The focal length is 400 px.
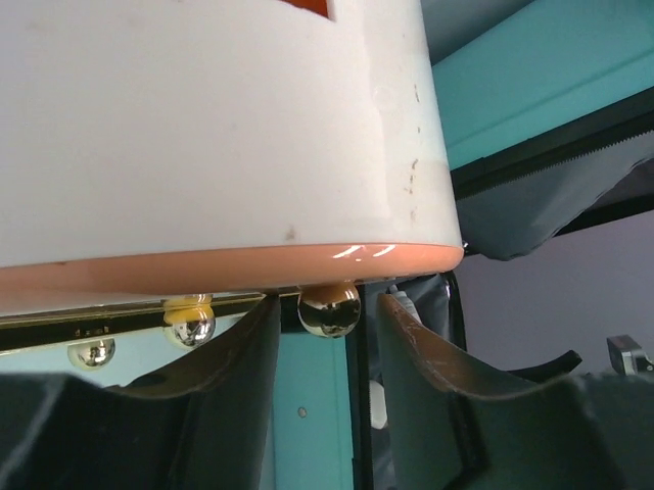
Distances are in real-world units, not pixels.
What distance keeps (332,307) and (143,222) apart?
0.086 metres

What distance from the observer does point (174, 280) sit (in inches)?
2.83

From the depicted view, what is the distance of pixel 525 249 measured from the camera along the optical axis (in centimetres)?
46.6

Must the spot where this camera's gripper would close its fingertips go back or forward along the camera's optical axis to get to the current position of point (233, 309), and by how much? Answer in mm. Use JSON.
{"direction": "forward", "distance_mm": 61}

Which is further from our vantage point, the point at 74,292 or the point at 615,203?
the point at 615,203

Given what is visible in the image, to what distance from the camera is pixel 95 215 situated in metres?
0.066

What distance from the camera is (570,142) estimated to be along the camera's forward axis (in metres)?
0.238

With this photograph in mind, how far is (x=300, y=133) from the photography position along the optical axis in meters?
0.083

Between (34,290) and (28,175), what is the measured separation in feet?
0.063

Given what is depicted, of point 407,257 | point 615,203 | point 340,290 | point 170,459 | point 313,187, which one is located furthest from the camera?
point 615,203

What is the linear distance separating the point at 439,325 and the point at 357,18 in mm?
664

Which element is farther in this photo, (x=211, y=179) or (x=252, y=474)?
(x=252, y=474)

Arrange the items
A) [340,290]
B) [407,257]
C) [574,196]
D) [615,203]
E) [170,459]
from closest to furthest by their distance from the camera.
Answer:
[170,459]
[407,257]
[340,290]
[574,196]
[615,203]

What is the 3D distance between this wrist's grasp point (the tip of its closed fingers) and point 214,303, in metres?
0.073

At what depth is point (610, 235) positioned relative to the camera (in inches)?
25.23

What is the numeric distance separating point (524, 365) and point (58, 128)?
788mm

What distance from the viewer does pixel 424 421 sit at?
72 millimetres

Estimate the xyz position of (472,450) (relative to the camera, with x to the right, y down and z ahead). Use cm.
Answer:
(2.0, 2.9, 5.7)

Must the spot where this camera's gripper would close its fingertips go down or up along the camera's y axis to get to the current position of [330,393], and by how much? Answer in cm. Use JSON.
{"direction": "down", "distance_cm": 12.0}

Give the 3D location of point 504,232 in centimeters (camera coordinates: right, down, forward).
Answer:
(18.9, -1.7, 43.4)

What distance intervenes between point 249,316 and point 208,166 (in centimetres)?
5.8

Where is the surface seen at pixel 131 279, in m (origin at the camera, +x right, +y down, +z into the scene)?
(-0.035, 0.005, 0.069)

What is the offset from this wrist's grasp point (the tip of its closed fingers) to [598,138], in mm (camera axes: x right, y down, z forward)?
(157, -81, 80)

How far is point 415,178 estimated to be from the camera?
0.364ft

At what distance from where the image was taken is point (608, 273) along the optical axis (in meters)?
0.645

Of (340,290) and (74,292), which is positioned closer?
(74,292)
